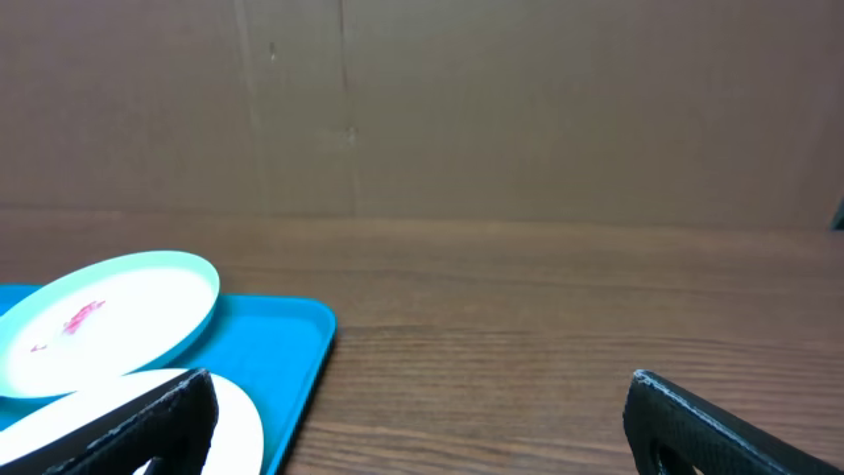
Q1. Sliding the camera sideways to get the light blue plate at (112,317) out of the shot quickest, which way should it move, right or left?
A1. Right

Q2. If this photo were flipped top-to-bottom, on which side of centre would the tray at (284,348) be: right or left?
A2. Left

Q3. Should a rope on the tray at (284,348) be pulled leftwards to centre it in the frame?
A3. No

